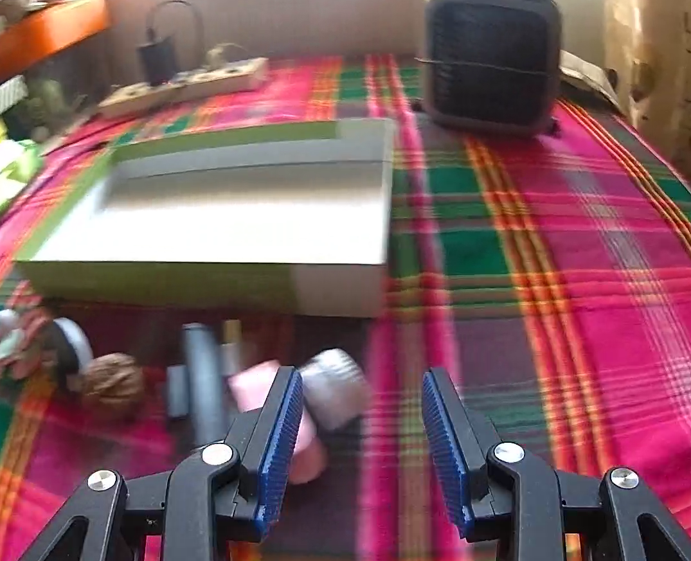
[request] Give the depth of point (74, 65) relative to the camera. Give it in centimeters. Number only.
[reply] 48.8
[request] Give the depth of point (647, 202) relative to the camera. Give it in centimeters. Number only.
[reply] 23.5
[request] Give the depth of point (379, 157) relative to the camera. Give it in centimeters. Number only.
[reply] 27.8
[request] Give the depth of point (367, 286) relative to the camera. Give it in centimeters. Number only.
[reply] 17.0
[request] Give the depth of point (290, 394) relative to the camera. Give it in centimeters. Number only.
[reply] 10.2
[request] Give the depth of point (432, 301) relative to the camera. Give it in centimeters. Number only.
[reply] 19.1
